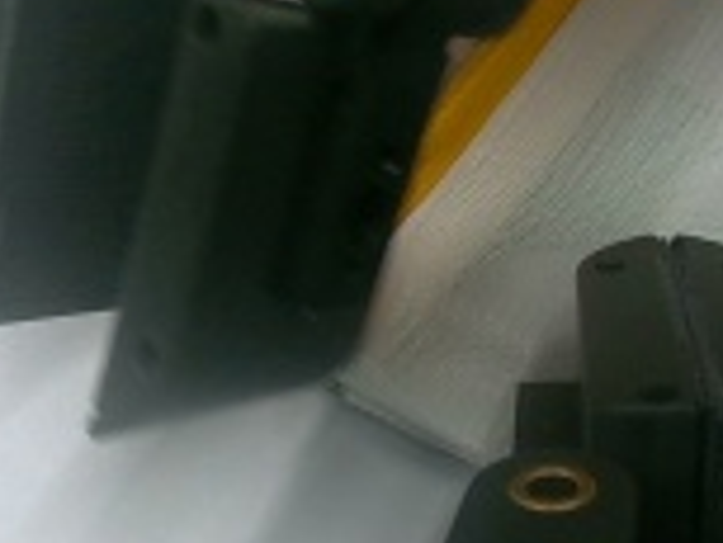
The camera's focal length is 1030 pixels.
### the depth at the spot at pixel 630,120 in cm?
12.3 centimeters.

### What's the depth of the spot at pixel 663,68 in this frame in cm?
12.6 centimeters.

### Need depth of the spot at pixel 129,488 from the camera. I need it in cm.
11.3 centimeters.

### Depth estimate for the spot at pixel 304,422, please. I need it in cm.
11.2 centimeters.

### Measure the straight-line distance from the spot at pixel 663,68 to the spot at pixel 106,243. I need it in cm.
6.9 centimeters.

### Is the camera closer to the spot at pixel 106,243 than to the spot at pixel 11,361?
Yes.

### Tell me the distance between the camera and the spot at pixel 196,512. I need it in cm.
10.9 centimeters.

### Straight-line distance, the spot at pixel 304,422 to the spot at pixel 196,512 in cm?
1.4 centimeters.

